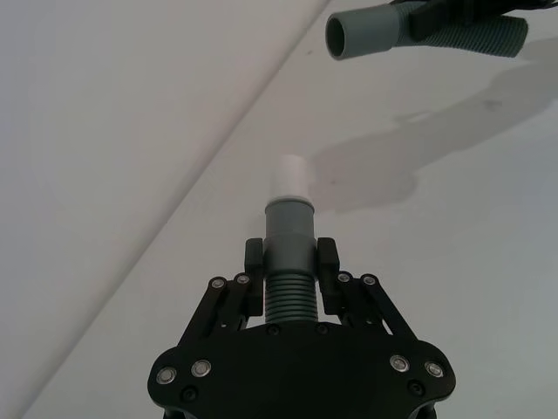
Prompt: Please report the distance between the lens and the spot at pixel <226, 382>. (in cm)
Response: About 8.9 cm.

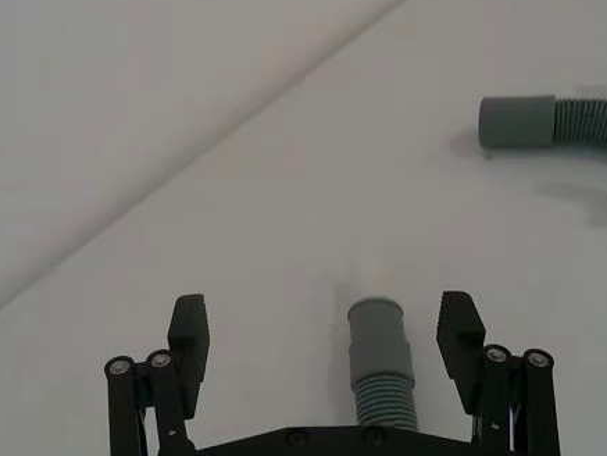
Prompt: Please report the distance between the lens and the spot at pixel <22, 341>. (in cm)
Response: About 27.0 cm.

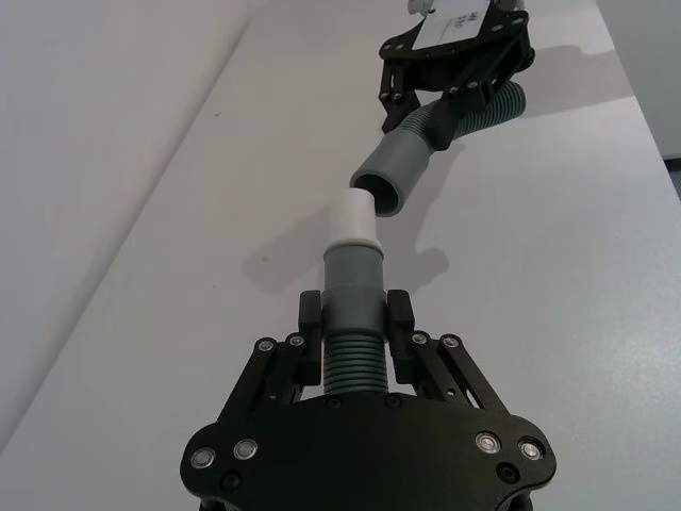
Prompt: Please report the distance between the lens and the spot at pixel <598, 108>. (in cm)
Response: About 41.2 cm.

